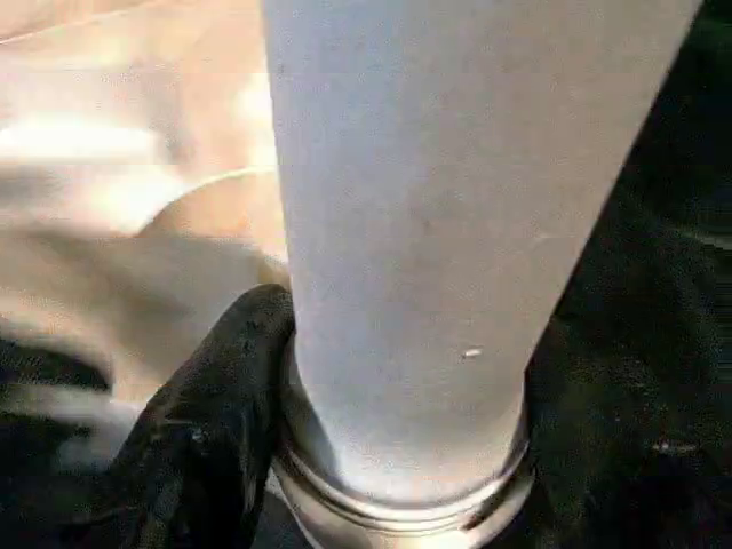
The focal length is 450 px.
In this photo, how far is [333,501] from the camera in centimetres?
8.4

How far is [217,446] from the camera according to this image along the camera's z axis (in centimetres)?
6.9

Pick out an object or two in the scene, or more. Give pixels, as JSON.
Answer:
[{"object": "leg", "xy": [446, 230]}]

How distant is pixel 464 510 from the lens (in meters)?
0.082

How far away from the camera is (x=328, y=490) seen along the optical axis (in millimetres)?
84
